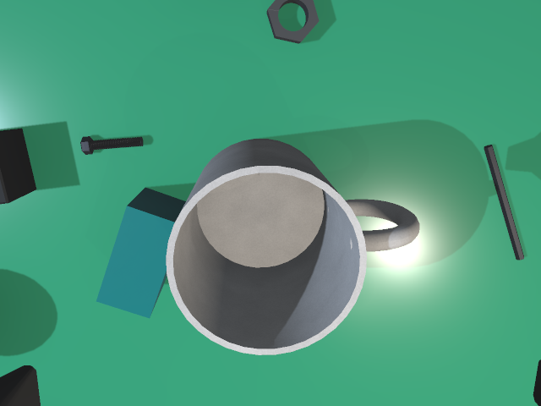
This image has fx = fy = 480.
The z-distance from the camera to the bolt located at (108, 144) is 288 millimetres.
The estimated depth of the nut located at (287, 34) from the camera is 272 millimetres.
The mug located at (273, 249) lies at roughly 312 millimetres from the camera.
